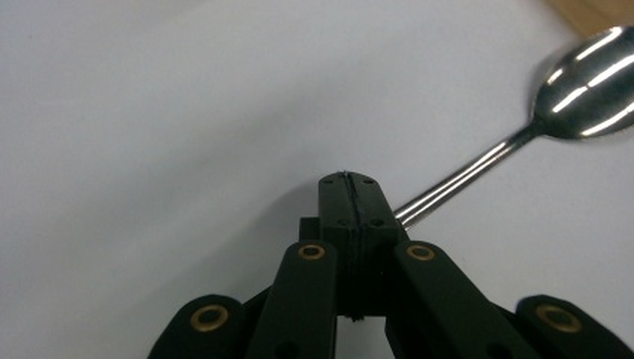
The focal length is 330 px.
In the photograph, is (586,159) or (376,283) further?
(586,159)

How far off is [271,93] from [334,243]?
2.90 inches

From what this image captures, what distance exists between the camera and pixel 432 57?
0.440 feet

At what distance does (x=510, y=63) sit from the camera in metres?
0.134

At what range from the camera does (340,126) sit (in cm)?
12.5

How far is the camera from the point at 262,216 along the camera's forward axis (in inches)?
4.52

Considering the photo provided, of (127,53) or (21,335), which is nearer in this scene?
(21,335)

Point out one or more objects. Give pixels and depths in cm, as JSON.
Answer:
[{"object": "spoon", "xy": [574, 96], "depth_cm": 12.8}]

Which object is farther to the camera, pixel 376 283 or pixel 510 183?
pixel 510 183

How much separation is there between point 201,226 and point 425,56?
111 millimetres

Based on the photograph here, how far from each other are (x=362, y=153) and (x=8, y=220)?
0.420ft

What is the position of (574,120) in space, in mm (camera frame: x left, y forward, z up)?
(-101, 126, 23)

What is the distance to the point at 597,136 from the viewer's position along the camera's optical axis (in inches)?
4.94

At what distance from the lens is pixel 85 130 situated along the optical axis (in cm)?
12.3

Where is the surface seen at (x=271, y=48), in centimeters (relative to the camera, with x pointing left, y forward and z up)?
(1.9, 13.4, 5.4)

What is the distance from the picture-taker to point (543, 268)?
112mm

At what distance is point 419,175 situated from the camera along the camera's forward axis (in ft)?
0.394

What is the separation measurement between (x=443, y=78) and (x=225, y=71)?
0.088m
